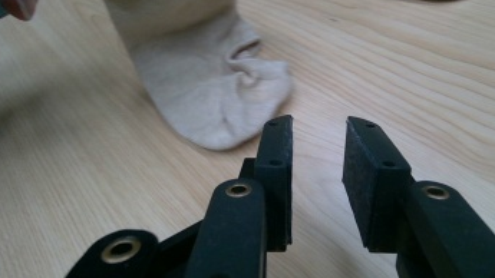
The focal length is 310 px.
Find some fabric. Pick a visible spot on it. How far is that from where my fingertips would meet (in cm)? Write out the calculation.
Where the fingertips would meet: pixel (318, 149), depth ~ 11.2 cm
Fabric: pixel (218, 89), depth ~ 19.3 cm
Forward = object depth - fingertip depth = 19.3 - 11.2 = 8.1 cm
Right of the fingertips ~ -5.5 cm
Down from the fingertips ~ -3.3 cm
Distance = sqrt(forward**2 + right**2 + down**2) = sqrt(8.1**2 + (-5.5)**2 + (-3.3)**2) = 10.3 cm
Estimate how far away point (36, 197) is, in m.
0.162
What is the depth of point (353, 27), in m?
0.214
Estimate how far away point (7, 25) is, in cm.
30.6
